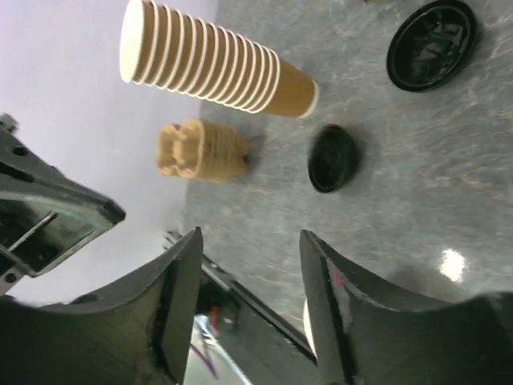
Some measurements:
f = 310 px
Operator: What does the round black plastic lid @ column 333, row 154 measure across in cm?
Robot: 6.9 centimetres
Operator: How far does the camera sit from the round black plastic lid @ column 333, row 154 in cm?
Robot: 42.4 centimetres
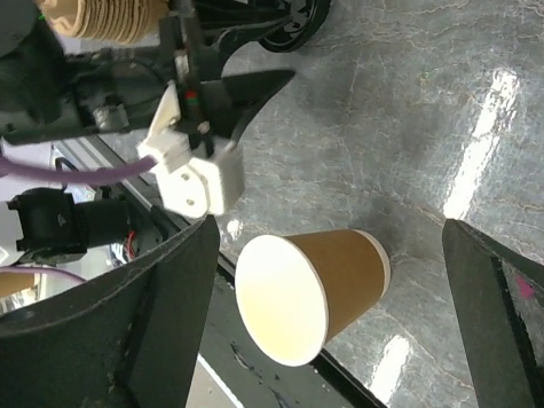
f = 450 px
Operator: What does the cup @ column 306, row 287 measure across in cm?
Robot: 10.9 centimetres
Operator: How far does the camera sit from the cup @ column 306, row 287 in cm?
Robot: 27.9 centimetres
